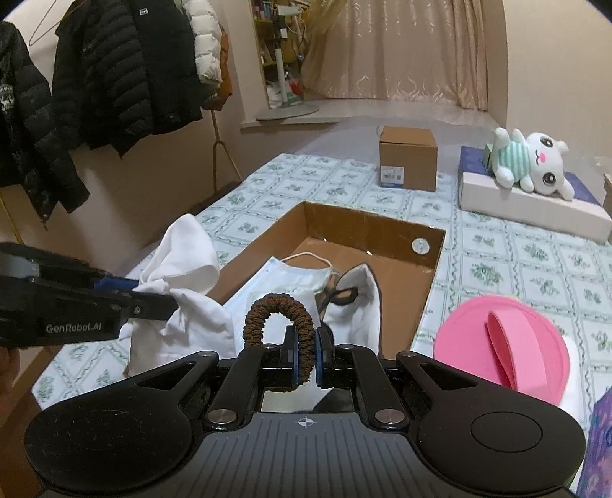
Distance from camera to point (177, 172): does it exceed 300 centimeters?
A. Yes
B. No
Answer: B.
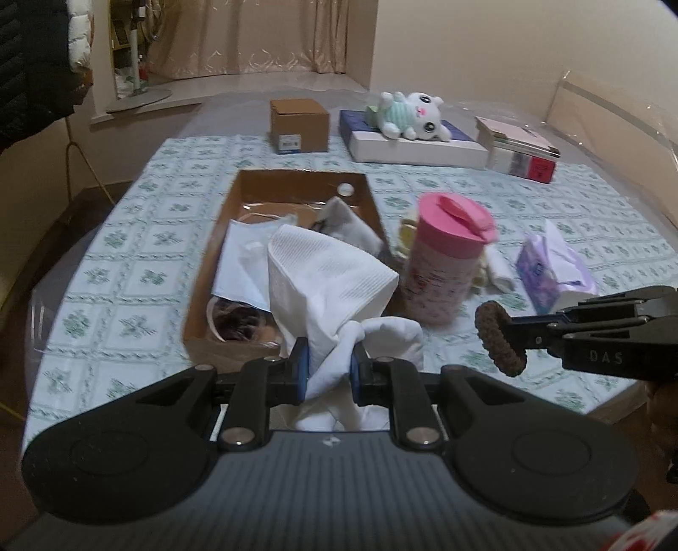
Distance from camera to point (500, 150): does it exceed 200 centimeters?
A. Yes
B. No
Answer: B.
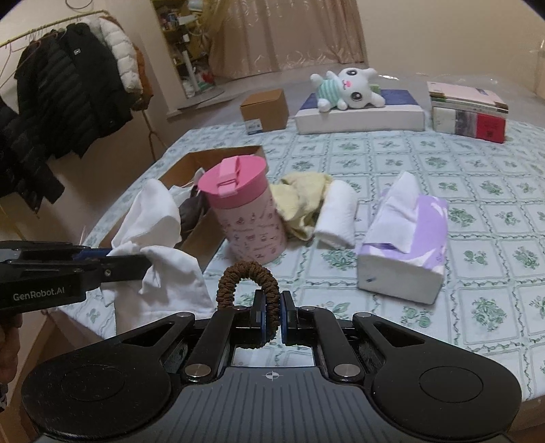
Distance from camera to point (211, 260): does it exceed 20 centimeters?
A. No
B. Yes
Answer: B.
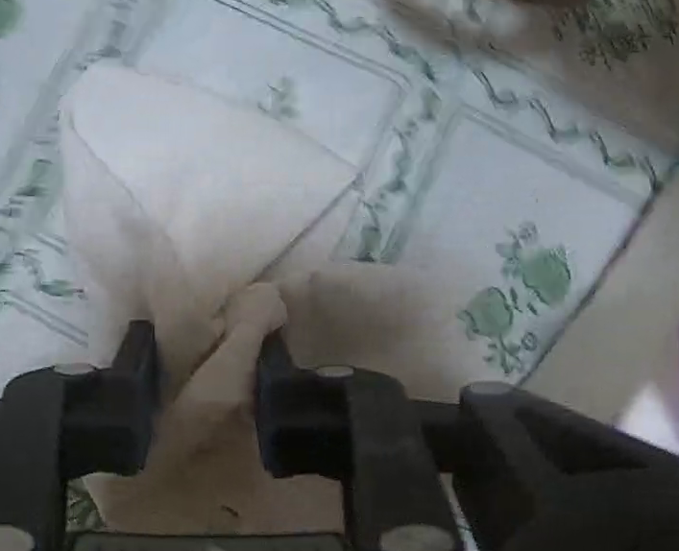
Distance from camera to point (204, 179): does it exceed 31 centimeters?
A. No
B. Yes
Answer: A.
